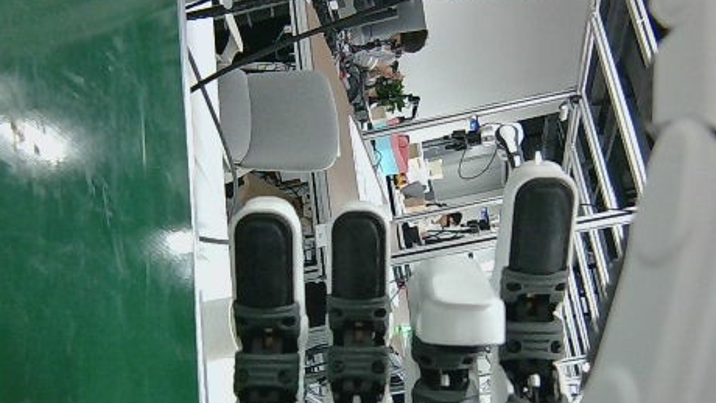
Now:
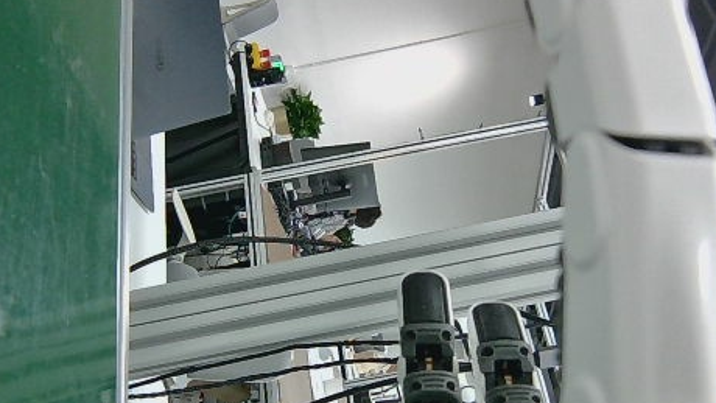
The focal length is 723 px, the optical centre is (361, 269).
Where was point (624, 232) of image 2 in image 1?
moved
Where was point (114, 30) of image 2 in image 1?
out of view
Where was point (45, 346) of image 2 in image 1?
out of view
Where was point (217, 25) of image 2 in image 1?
out of view
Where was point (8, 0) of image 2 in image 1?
out of view
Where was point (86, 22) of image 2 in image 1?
out of view
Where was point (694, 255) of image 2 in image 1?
moved
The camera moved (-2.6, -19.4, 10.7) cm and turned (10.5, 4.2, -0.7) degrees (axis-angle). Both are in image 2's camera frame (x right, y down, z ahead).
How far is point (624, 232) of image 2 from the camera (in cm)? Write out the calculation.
In image 1: it moved, so can't triangulate
Depth ≈ 9.9 cm
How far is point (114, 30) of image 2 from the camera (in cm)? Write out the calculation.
In image 1: out of view, so can't triangulate
Depth ≈ 43.9 cm
